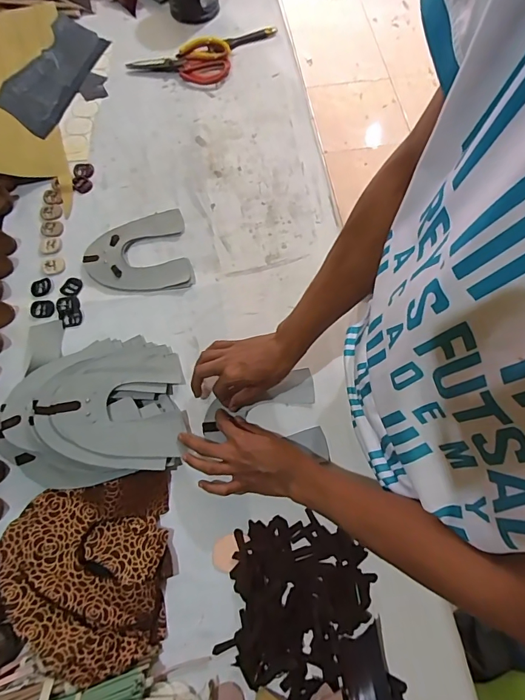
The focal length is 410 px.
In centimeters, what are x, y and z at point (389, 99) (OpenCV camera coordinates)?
(60.1, -118.7, 192.6)

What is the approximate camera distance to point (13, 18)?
86.6 cm

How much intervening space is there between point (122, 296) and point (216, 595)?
0.46 meters

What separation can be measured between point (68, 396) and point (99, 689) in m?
0.33

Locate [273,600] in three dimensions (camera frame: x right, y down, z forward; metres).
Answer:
(0.013, 0.305, 0.496)

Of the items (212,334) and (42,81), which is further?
(42,81)

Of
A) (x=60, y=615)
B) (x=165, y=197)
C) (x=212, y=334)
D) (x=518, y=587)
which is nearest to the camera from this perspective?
(x=518, y=587)

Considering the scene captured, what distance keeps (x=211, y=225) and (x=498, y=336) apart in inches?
22.44

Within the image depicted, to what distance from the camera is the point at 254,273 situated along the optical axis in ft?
2.21

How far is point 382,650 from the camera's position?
486 millimetres

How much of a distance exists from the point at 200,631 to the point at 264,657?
8.1 cm

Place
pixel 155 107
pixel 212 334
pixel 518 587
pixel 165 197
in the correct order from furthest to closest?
pixel 155 107 > pixel 165 197 > pixel 212 334 > pixel 518 587

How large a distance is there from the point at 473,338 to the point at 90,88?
0.92 metres

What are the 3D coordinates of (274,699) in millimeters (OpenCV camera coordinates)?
(14, 393, 458)

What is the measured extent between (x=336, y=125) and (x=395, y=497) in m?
1.91

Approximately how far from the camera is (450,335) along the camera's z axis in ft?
0.84

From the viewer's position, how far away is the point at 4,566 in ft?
1.59

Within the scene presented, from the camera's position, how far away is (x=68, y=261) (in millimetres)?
680

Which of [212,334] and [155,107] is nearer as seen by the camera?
[212,334]

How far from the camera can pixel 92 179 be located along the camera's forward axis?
2.459 ft

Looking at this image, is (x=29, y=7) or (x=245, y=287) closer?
(x=245, y=287)

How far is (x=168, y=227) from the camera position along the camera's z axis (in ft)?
2.32

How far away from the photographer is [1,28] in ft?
2.79
